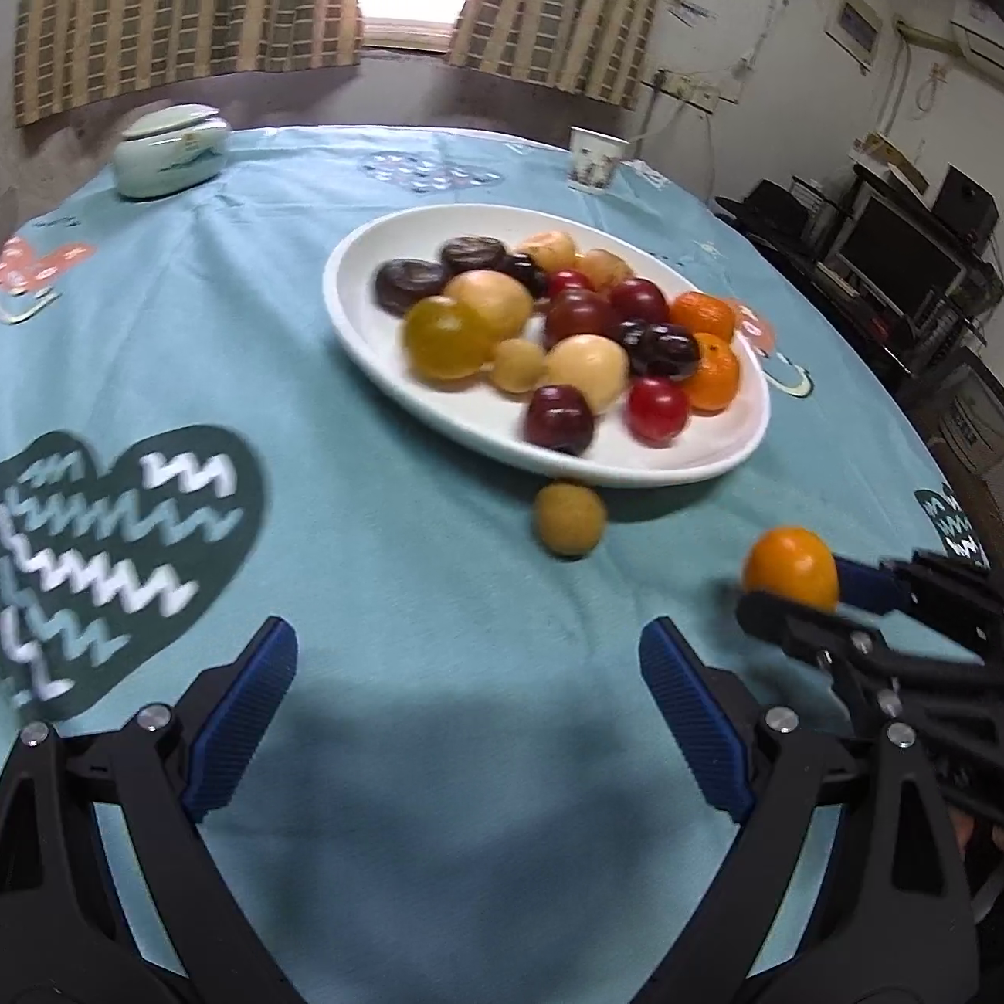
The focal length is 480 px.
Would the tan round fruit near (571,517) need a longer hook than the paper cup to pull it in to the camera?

no

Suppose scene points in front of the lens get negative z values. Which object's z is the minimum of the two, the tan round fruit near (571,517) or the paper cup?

the paper cup

